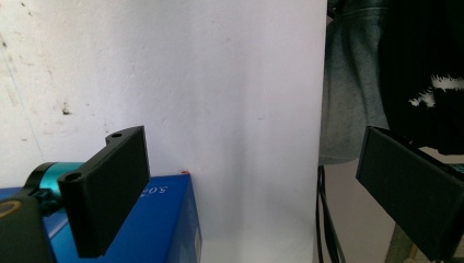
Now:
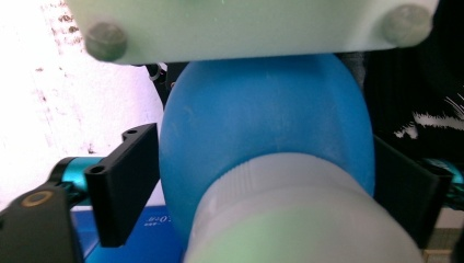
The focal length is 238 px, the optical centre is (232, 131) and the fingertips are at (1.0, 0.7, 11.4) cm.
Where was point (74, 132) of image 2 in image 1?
[45, 87]
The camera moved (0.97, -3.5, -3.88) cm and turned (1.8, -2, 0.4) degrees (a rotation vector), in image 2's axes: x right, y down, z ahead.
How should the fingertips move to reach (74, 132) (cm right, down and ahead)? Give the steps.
Match in image 1: (45, 87)
Lens distortion: small
With the camera's turn undone = (45, 87) rotated by (-1.8, 2, -0.4) degrees = (59, 97)
Shift in y = 97 - 132 = -35 px
Pixels from centre = 97 - 131 = -34 px
Depth = (focal length · move down - pixels from centre · move ahead) / shift = (238 · (-3.5) - (-34) · (-3.88)) / (-35) = (-833 - 131.92) / (-35) = -964.92 / (-35) = 27.6 cm
Right of the camera = (x - centre x) · depth / focal length = (74 - 232) · 27.6 / 238 = -18.3 cm
Down from the camera = (y - centre y) · depth / focal length = (132 - 131) · 27.6 / 238 = 0.1 cm
Offset = (right, down, depth) - fingertips = (-18.3, 0.1, 27.6) - (1.0, 0.7, 11.4) = (-19.3, -0.6, 16.2) cm
Is that point where the fingertips would close? no
